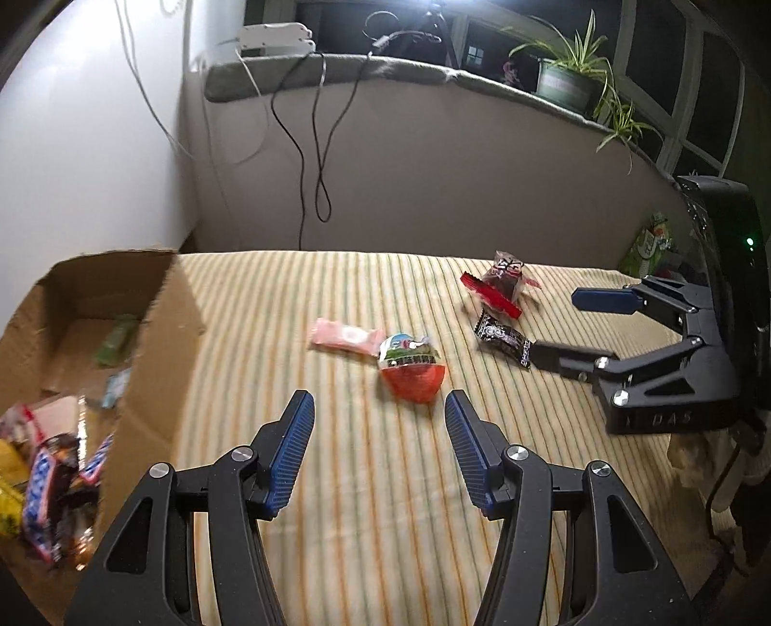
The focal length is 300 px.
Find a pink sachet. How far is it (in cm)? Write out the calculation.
Location: (343, 336)
Opposite edges: (309, 330), (380, 343)
Span in the image = sqrt((380 - 309)^2 + (343 - 330)^2) = 72 px
Physical span: about 4.9 cm
Depth = focal length * physical span / span in the image = 300 * 4.9 / 72 = 20.4 cm
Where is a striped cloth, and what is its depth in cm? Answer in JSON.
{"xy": [366, 520], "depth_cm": 12.3}
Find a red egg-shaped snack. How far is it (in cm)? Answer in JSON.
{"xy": [411, 367], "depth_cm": 16.9}
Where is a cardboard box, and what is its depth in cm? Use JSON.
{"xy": [159, 347], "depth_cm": 11.9}
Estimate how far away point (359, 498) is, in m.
0.13
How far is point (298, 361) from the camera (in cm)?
18.0
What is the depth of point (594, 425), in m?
0.17
